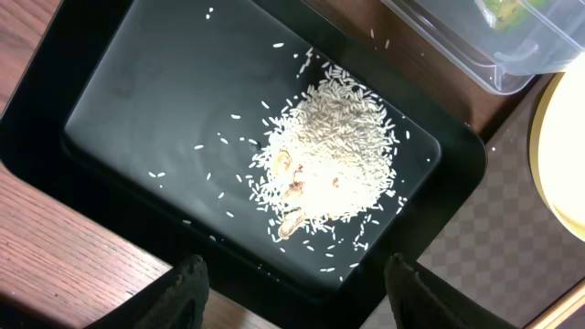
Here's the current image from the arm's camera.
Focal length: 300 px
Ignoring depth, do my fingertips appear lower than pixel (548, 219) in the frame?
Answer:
Yes.
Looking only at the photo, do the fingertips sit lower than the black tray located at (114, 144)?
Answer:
Yes.
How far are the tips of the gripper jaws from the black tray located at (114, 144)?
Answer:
About 18.8 cm.
